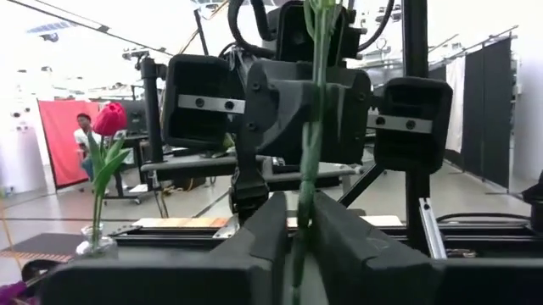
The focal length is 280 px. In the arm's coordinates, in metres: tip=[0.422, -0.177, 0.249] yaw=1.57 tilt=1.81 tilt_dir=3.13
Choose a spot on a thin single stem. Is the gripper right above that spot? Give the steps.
Thin single stem: at (307, 183)
Going straight down, the gripper lands at: (299, 202)
Offset right in the picture ≈ 0.003 m
Offset up in the picture ≈ -0.006 m (as if seen from straight overhead; perspective puts the point's pixel above the landing spot)
Picture right, in the arm's axes = (cos(yaw), sin(yaw)) = (cos(1.57), sin(1.57)) = (0.001, 1.000)
Picture up, in the arm's axes = (-sin(yaw), cos(yaw)) = (-1.000, 0.001)
Move = offset right × picture right + offset up × picture up = 0.003 × (0.001, 1.000) + (-0.006) × (-1.000, 0.001) = (0.006, 0.003) m
Target = tip + move = (0.422, -0.177) + (0.006, 0.003) = (0.428, -0.174) m
Distance to move = √(0.006² + 0.003²) = 0.007 m
Lined up (within 0.02 m)? 0.007 < 0.02, so yes
